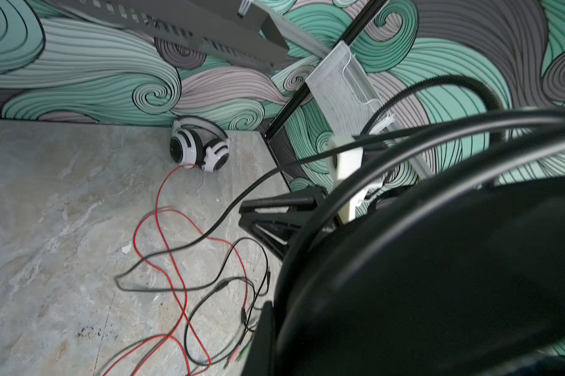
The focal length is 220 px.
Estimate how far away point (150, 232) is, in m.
0.496
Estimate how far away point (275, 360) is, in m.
0.068
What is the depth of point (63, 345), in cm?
34.3
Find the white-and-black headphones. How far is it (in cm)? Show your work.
Pixel: (188, 151)
Edges: (171, 136), (228, 150)
Apparent size = sqrt((228 - 171)**2 + (150 - 136)**2) = 59 px
Physical size ~ 15.2 cm
Distance from the camera = focal length * physical size / apparent size = 220 * 15.2 / 59 = 56.7 cm
